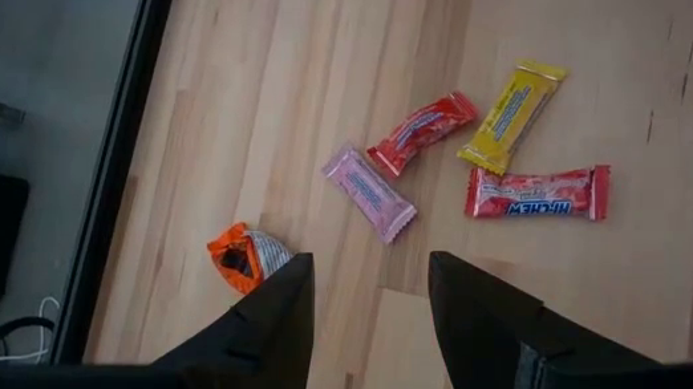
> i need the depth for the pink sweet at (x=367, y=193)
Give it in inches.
9.8 in or so.
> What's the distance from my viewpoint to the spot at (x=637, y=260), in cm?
Roughly 19.2 cm from the viewpoint.
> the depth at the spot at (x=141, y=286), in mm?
Roughly 331 mm from the viewpoint.
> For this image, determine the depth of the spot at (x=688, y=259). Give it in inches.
I'd say 7.2 in.
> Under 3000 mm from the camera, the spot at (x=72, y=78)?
yes
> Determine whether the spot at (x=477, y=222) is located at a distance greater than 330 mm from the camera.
no
